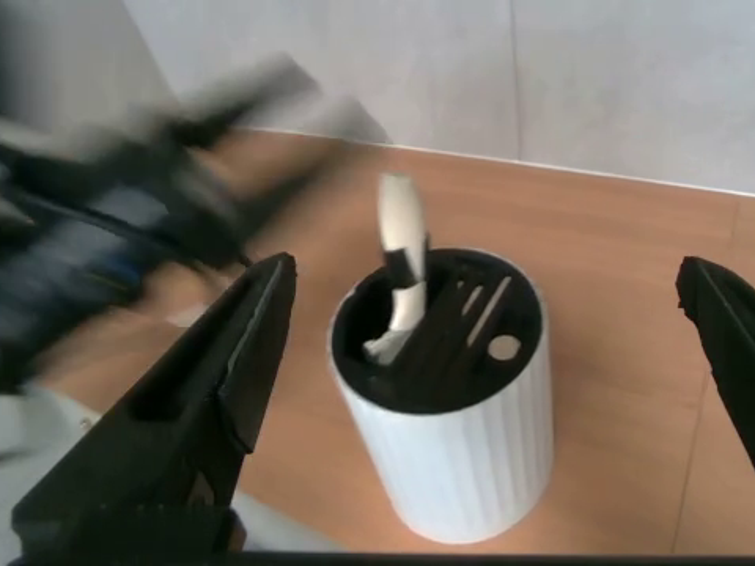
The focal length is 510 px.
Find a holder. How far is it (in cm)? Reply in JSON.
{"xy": [452, 433], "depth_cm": 29.7}
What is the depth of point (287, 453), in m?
0.507
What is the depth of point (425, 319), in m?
0.345
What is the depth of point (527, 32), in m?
0.650
